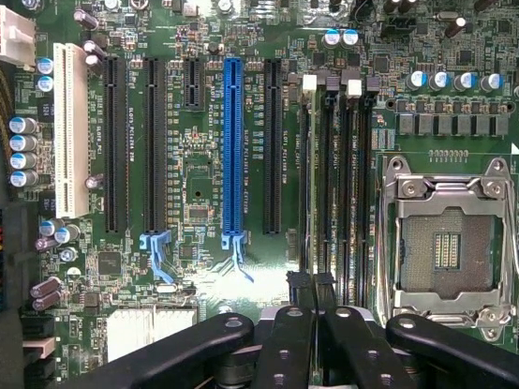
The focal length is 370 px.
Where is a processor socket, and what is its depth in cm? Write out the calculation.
Pixel: (448, 244)
Endpoints: (376, 246), (516, 250)
Size in the image = √((516 − 376)² + (250 − 246)²) = 140 px
True size ≈ 7.9 cm
Distance from the camera = focal length × true size / size in the image = 370 × 7.9 / 140 = 20.9 cm
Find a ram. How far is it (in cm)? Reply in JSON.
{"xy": [312, 182], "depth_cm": 19.5}
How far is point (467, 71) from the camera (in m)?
0.200
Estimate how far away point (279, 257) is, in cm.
20.0
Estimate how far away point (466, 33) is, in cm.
19.9
